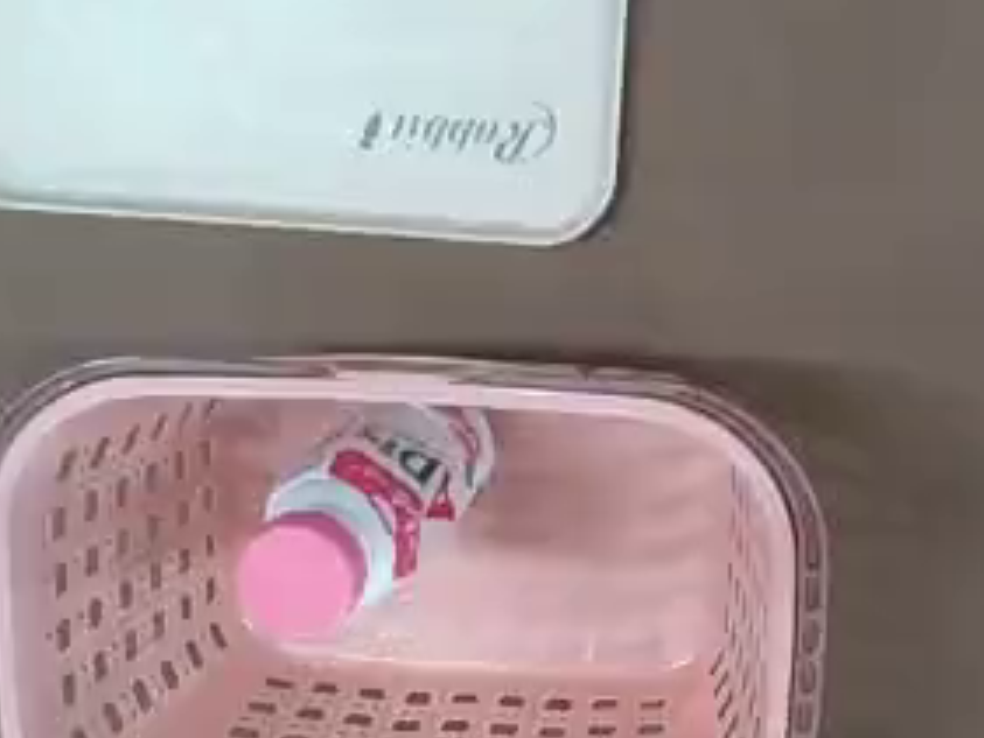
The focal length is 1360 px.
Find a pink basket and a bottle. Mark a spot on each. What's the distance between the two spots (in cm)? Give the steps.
Pink basket: at (569, 722), depth ≈ 62.6 cm
Bottle: at (404, 470), depth ≈ 50.6 cm
Gap across the image ≈ 13.3 cm
Depth gap = 62.6 - 50.6 = 12.0 cm
Distance = sqrt(gap across the image^2 + depth gap^2) = sqrt(13.3^2 + 12.0^2) = 17.9 cm
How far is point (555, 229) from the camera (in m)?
0.615
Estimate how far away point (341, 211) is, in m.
0.617
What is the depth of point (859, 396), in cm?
62.7
